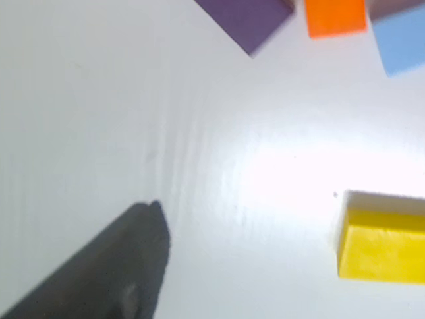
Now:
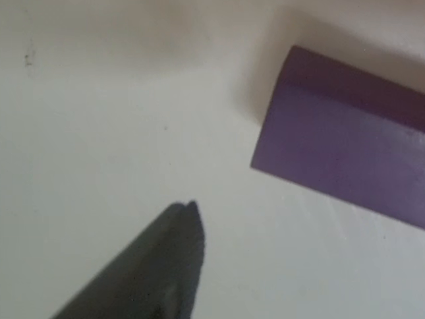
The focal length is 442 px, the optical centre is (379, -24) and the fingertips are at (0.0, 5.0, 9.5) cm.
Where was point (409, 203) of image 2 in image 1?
[231, 18]
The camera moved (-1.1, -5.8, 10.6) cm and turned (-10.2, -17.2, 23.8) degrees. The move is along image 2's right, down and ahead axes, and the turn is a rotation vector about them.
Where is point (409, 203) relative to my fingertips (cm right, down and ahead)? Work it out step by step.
Same point in image 1: (231, 18)
Lens distortion: small
With the camera's turn undone = (231, 18) rotated by (10.2, 17.2, -23.8) degrees = (378, -33)
Parallax in y = -33 - 203 = -236 px
Pixels from centre = -33 - (-24) = -9 px
Depth = (focal length * move down - pixels from centre * move ahead) / parallax = (442 * (-5.8) - (-9) * 10.6) / (-236) = (-2563.6 - (-95.4)) / (-236) = -2468.2 / (-236) = 10.5 cm
Right of the camera ≈ 0.7 cm
Down from the camera ≈ 5.0 cm
From the fingertips = (right, down, depth) - fingertips = (0.7, 5.0, 10.5) - (0.0, 5.0, 9.5) = (0.7, 0.0, 1.0) cm
Between the fingers? maybe
